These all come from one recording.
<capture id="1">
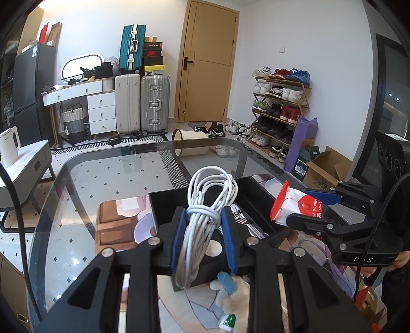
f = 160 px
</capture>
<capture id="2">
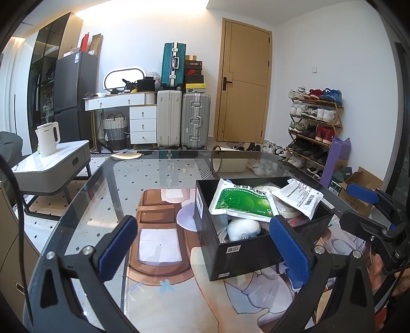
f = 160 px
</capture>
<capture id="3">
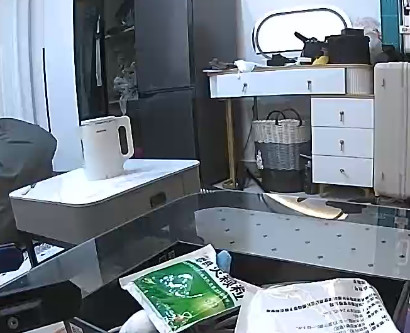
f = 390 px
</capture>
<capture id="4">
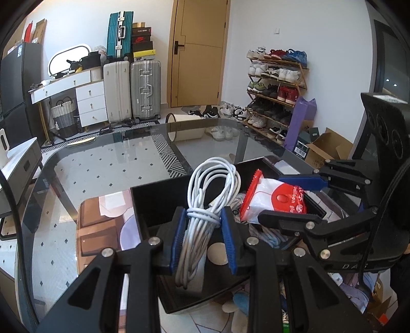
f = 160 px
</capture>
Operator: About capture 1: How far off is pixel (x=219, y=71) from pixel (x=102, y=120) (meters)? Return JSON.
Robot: {"value_m": 1.89}
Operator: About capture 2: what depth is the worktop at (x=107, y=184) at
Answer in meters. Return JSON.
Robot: {"value_m": 0.33}
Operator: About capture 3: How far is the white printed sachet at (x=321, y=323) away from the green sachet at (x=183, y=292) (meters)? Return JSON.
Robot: {"value_m": 0.08}
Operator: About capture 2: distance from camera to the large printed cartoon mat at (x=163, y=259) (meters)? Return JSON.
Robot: {"value_m": 0.17}
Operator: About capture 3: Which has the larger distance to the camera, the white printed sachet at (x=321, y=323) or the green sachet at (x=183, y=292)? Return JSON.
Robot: {"value": "green sachet"}
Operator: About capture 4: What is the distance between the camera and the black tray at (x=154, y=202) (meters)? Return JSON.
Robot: {"value_m": 0.16}
